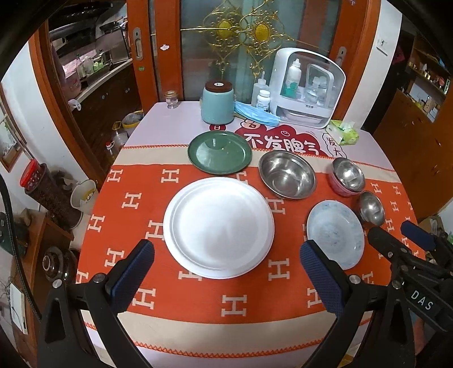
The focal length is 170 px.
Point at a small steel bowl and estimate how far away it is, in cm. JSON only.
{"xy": [371, 207], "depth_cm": 36.9}
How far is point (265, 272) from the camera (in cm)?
31.6
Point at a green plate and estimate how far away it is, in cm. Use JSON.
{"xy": [219, 152], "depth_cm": 49.1}
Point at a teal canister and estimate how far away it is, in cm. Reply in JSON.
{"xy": [218, 103], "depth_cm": 50.4}
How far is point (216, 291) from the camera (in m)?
0.291
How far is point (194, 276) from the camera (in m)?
0.305
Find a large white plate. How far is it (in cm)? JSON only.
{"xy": [218, 228], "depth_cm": 36.4}
